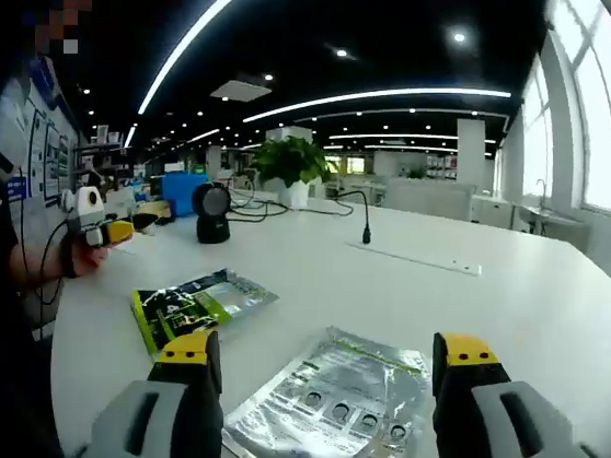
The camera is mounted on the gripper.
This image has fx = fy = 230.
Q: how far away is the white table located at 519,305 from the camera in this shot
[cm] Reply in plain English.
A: 21.2 cm, roughly.
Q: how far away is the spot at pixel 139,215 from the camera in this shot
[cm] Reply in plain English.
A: 31.6 cm, roughly.
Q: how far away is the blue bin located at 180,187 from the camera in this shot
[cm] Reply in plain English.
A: 68.9 cm, roughly.
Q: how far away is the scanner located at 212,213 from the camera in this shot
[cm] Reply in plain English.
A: 48.4 cm, roughly.
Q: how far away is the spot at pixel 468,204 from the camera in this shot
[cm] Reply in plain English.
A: 83.8 cm, roughly.
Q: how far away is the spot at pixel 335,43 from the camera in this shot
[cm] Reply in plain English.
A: 241.0 cm, roughly.
